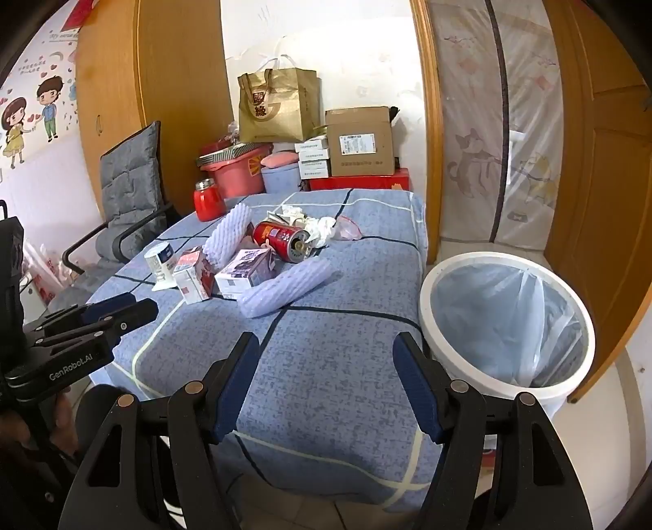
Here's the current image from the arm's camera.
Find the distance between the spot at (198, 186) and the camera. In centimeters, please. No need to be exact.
56 cm, roughly.

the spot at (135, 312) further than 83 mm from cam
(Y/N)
Y.

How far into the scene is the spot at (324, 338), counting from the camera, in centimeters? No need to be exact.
It's roughly 23 cm from the lens.

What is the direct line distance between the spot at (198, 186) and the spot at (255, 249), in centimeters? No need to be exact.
They're about 36 cm apart.

